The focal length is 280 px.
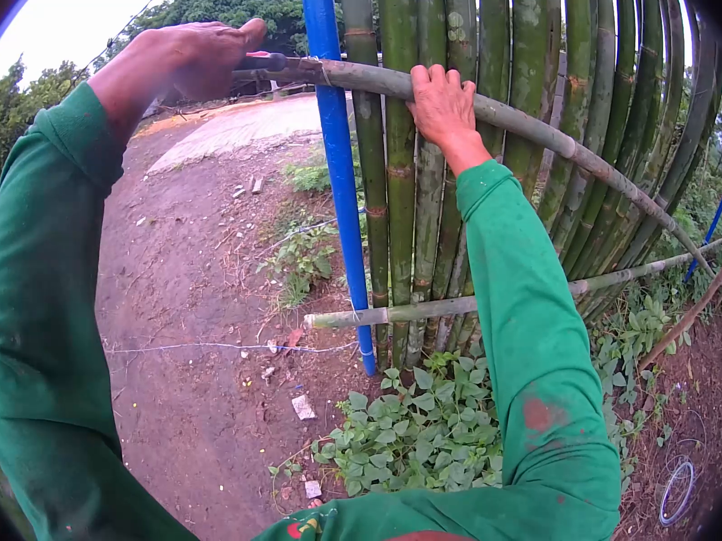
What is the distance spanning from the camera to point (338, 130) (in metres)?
0.416

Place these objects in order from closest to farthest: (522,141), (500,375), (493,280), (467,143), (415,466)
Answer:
(500,375) < (493,280) < (467,143) < (522,141) < (415,466)

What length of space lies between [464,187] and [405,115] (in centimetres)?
19.8

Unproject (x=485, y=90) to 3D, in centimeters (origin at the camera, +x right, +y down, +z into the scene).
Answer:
(19.9, -28.7, 34.3)

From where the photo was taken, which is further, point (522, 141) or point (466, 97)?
point (522, 141)

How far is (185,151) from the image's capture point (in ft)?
10.731

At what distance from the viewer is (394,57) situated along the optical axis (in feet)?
1.035

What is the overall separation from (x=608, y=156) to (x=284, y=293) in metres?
1.656

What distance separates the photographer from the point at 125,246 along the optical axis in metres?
1.968

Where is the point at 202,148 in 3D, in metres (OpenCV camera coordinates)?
(-2.280, -1.767, 3.257)

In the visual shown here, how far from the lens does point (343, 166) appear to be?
47.4cm

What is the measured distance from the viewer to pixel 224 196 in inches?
92.92

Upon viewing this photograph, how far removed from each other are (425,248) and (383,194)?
191 millimetres

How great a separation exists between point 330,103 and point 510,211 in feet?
1.029

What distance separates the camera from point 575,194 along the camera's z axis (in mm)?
525

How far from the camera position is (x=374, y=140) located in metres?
0.433

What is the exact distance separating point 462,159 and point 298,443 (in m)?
1.332

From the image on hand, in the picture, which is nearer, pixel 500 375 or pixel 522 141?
pixel 500 375

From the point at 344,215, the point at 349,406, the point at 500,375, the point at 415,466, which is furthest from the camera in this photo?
the point at 349,406

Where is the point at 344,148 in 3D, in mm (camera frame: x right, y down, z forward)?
(-28, -211, 446)

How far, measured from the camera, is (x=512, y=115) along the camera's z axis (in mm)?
333

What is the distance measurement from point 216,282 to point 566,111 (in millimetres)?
1983

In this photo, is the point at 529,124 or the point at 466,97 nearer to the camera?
the point at 466,97
